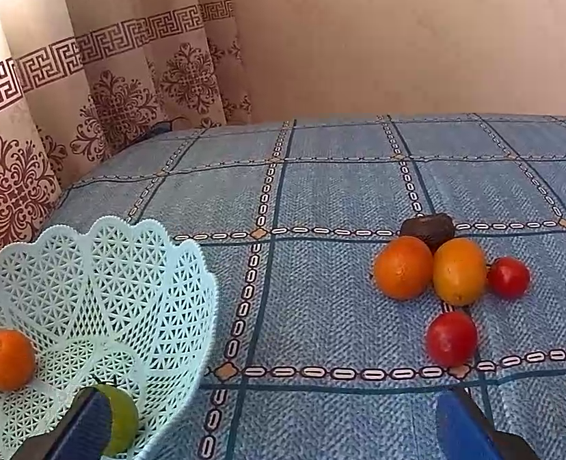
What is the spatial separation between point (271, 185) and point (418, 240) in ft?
0.538

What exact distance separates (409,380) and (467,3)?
1.067 metres

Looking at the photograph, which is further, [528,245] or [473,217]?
[473,217]

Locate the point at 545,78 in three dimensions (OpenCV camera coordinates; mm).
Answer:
(731, -443, 960)

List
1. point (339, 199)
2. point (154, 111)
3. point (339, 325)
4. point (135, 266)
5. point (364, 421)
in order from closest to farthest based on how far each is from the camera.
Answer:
point (364, 421)
point (339, 325)
point (135, 266)
point (339, 199)
point (154, 111)

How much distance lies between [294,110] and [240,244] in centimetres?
90.7

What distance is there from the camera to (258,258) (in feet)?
0.971

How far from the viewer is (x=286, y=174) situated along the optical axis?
0.390 metres

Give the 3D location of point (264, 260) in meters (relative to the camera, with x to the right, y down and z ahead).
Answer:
(-0.013, 0.021, 0.293)

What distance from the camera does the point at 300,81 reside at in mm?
1102

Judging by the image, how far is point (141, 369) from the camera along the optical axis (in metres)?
0.220

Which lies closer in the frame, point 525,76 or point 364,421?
point 364,421

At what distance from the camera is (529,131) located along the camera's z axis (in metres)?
0.452

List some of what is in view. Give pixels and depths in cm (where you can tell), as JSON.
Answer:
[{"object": "green tomato", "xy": [119, 417]}, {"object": "pale green lattice basket", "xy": [139, 281], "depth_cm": 25.1}]

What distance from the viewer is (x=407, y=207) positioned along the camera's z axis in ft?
1.084

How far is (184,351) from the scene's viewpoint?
0.205 m

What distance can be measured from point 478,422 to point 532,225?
0.853 feet

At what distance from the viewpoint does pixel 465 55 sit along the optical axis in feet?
3.229
